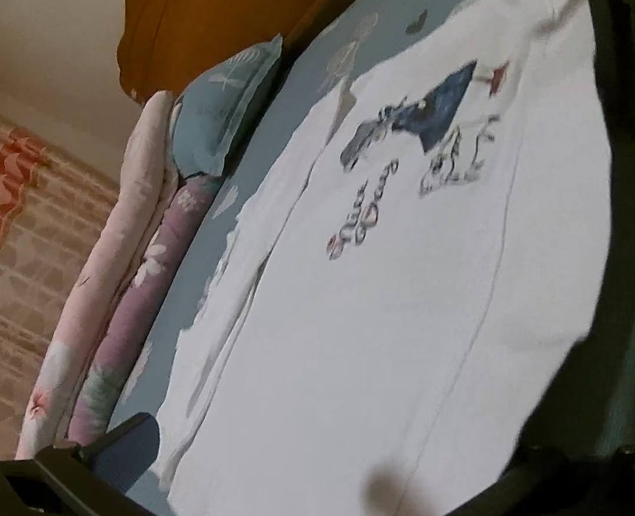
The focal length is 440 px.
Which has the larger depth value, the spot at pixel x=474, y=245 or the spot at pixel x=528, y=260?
the spot at pixel x=474, y=245
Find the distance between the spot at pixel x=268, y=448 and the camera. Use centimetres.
~23.1 centimetres
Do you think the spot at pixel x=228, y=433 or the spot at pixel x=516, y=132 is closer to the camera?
the spot at pixel x=516, y=132
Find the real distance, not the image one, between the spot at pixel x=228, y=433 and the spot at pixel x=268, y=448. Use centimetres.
~6.7 centimetres
